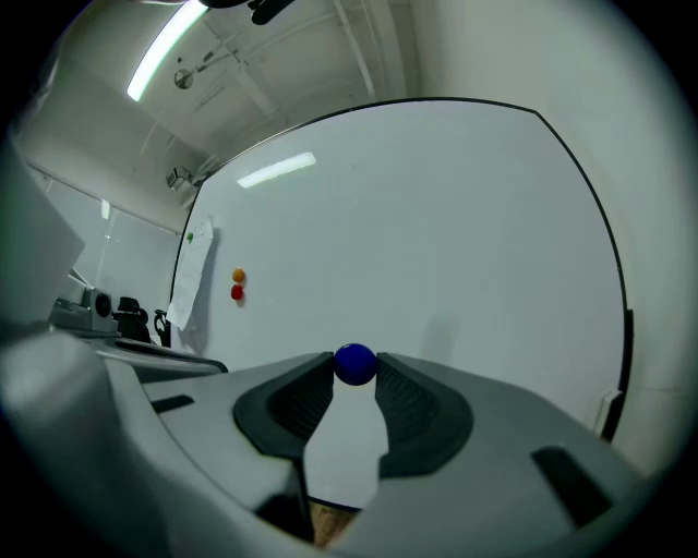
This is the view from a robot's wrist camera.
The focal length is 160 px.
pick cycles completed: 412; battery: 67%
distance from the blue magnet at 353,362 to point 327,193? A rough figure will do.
27 cm

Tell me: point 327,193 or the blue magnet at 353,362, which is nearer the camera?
the blue magnet at 353,362

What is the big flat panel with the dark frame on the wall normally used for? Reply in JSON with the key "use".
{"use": "writing and drawing with dry-erase markers"}

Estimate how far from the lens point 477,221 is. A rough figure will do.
20 cm

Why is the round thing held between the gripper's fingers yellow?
It isn't yellow; the round thing between the fingers is blue.

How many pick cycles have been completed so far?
412 pick cycles

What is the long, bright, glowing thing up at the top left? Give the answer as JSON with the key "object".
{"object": "ceiling light"}

